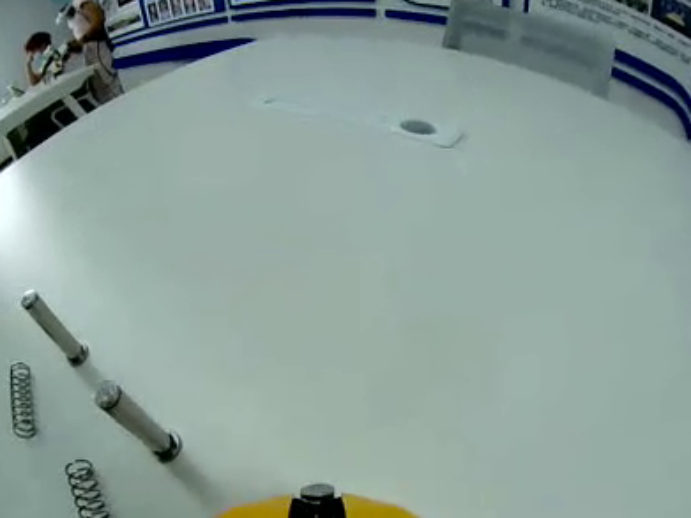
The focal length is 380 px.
[request] Depth of the spot at 140,167 from the viewer (cm)? No need to be exact.
[reply] 37cm.
[request] How far from the camera would you say the spot at 419,347 is (cm)? No need to be exact.
[reply] 19cm.
[request] Let me know the depth of the spot at 4,382. Use cm. No need to be exact.
[reply] 17cm.
